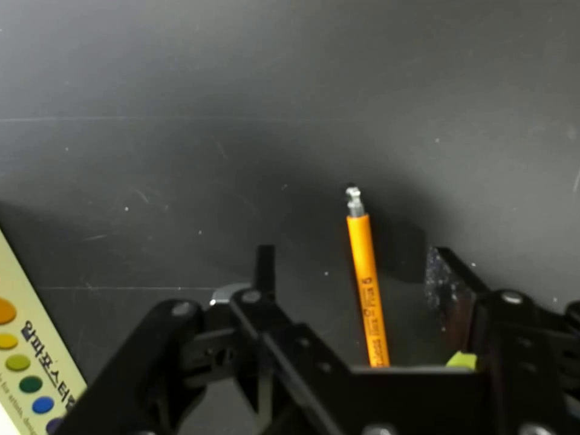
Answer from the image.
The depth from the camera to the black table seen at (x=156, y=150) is 16.2 cm.
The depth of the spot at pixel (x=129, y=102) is 15.6 cm.
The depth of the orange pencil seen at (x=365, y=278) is 17.4 cm.
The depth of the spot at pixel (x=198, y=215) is 17.0 cm.
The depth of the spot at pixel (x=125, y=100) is 15.5 cm.
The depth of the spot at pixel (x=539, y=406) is 7.6 cm.
